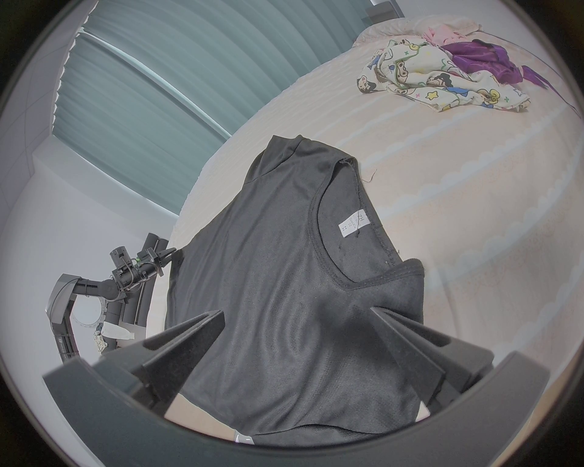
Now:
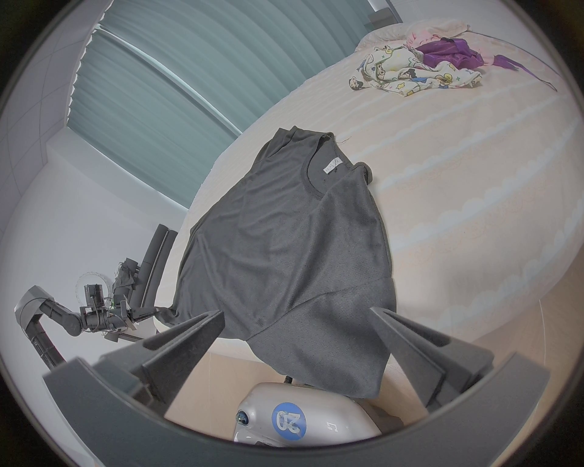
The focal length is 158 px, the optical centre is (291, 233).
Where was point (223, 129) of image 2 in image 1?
[211, 132]
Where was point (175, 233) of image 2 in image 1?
[165, 242]
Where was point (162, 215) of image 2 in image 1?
[152, 223]
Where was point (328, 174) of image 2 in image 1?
[345, 238]
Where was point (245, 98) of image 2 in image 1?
[233, 98]
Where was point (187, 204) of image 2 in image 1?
[177, 210]
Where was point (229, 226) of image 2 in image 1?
[216, 275]
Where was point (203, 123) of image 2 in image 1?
[190, 127]
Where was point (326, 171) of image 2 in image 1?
[342, 232]
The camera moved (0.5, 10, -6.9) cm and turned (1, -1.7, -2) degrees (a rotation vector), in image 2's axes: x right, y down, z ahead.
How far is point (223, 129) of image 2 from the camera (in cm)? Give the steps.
Same point in image 1: (211, 132)
Lens distortion: too large to triangulate
Estimated depth ≈ 140.5 cm
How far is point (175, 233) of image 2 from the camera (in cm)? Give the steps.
Same point in image 1: (165, 242)
Lens distortion: too large to triangulate
Estimated depth ≈ 201.8 cm
